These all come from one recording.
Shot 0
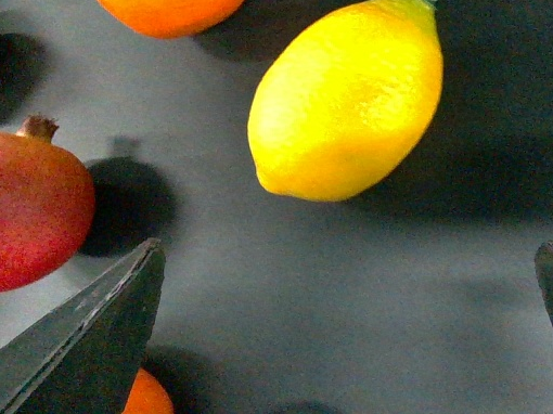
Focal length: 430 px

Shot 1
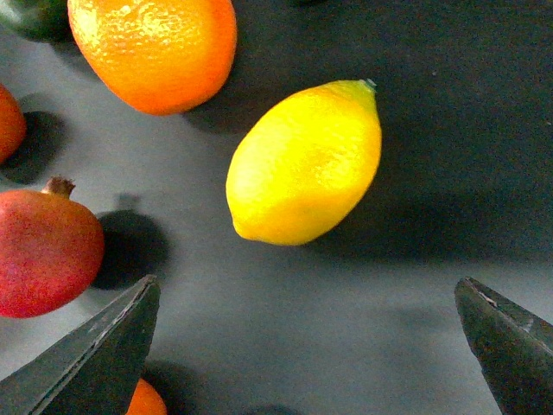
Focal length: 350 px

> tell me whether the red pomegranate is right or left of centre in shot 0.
Left
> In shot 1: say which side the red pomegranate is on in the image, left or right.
Left
